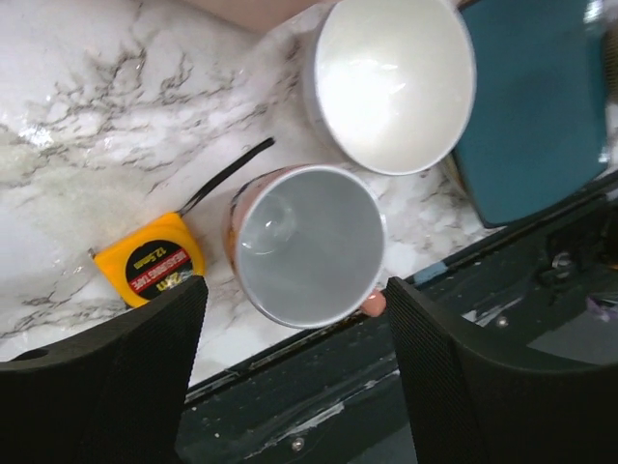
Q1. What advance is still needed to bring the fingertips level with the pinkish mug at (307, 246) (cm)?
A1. That'd be 7.8 centimeters.

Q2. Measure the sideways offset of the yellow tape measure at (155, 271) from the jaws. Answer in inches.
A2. 3.6 inches to the left or so.

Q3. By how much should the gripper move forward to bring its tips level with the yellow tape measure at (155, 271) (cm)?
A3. Approx. 5.3 centimeters.

